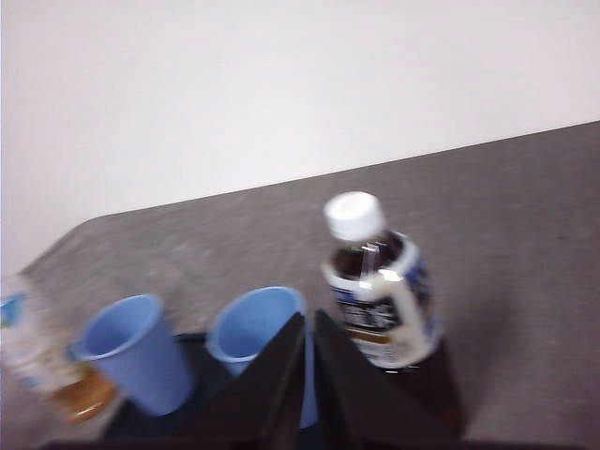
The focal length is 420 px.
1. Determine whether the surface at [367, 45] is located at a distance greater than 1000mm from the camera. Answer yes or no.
No.
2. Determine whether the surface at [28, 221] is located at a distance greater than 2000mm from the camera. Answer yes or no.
No.
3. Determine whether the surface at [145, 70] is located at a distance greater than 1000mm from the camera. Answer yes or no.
No.
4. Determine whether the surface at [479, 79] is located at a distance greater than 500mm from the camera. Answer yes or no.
Yes.
